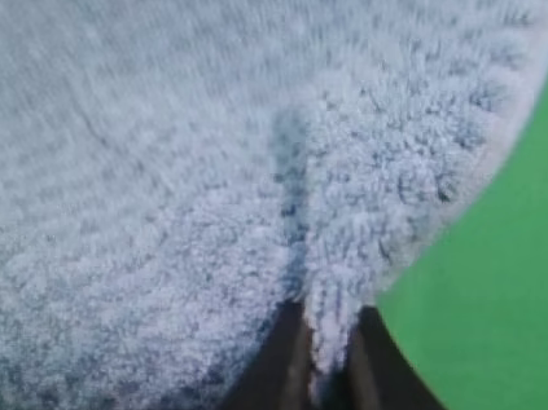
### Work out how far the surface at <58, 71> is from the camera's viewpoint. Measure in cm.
Roughly 13.8 cm.

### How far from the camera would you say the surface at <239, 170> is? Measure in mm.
Roughly 132 mm.

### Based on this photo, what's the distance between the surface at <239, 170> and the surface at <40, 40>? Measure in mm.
Roughly 50 mm.

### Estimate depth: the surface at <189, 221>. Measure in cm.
Roughly 13.4 cm.

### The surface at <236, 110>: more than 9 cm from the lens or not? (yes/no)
Yes.

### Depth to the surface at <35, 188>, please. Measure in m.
Roughly 0.139 m.

